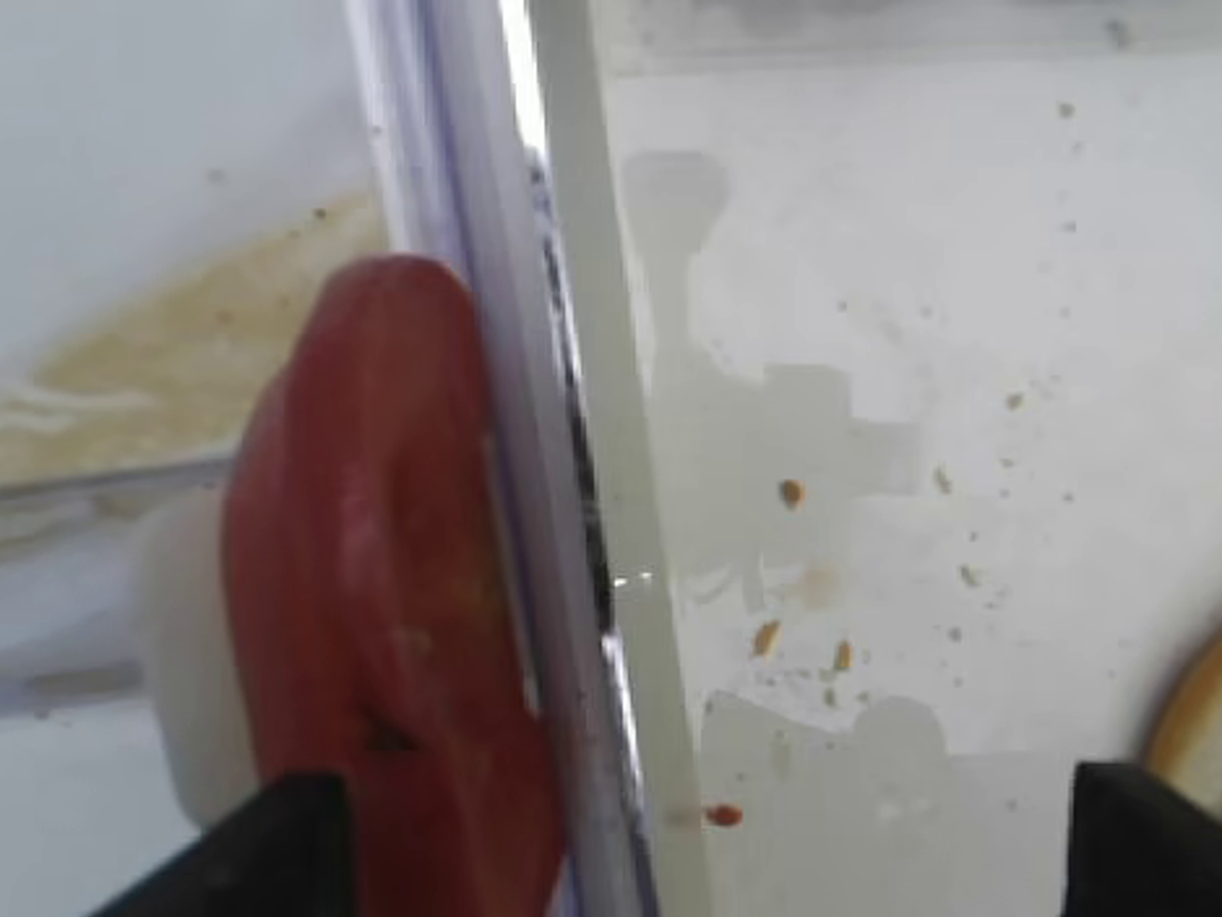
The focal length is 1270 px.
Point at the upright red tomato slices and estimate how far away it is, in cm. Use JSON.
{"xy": [392, 707], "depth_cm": 13.9}
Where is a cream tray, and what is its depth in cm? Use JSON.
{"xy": [962, 392], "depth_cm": 19.6}
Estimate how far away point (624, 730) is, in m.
0.203
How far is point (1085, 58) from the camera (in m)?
0.184
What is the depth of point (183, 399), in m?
0.190
